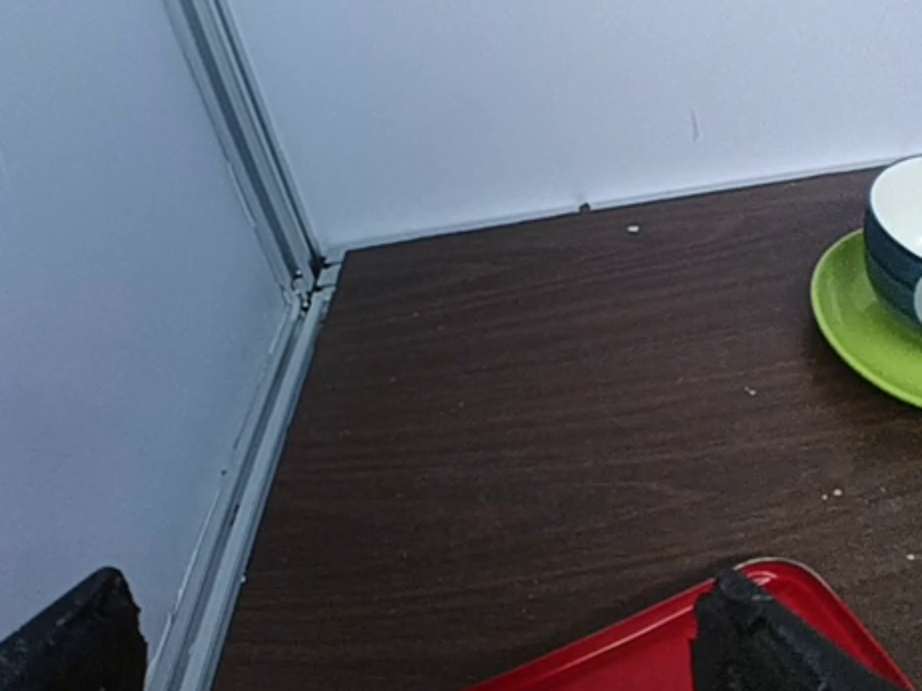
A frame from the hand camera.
<question>Panning which way, left or right, would carry the green saucer near <897, 358> out of view before it ever reaches the centre? Return JSON.</question>
<answer>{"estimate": "left"}</answer>
<question>If you stood in front of the camera looking at it, would the green saucer near <897, 358> be on your left? Return JSON.</question>
<answer>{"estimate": "yes"}</answer>
